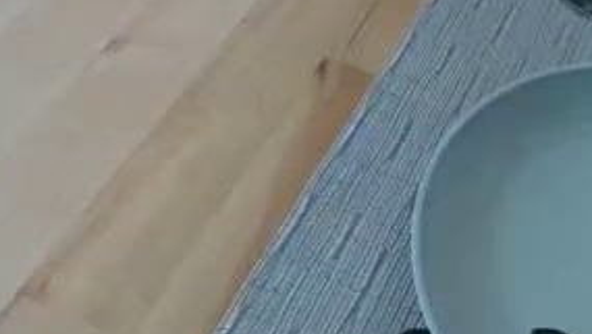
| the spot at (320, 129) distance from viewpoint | 30 centimeters |
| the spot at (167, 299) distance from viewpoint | 25 centimeters |
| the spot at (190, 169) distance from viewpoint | 29 centimeters |
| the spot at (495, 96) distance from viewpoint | 27 centimeters |
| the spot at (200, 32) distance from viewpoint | 34 centimeters |
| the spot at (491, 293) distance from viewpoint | 24 centimeters |
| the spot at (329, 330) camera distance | 24 centimeters |
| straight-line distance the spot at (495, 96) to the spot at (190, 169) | 13 centimeters |
